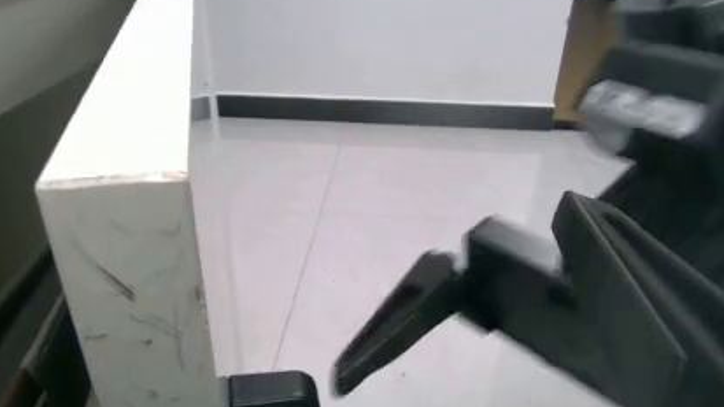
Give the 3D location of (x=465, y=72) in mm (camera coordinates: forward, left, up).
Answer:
(1518, -259, 332)

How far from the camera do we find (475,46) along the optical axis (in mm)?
1492

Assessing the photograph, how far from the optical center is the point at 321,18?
1.46 meters

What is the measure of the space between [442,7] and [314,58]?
1.111 ft

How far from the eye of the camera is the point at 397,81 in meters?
1.53

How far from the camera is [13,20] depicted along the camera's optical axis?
26.4 cm

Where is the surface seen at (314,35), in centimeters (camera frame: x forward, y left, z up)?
(147.9, 12.5, 42.5)

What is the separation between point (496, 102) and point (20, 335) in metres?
1.55

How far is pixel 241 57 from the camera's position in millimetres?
1485

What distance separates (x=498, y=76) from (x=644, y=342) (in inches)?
59.06

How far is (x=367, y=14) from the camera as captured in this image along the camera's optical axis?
4.789 feet

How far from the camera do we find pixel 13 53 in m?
0.27

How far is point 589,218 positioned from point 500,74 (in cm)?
147.1

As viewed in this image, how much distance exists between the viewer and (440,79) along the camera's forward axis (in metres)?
1.53

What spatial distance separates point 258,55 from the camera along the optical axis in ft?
4.89

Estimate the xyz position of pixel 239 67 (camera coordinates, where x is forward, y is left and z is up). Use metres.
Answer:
(1.490, 0.323, 0.353)
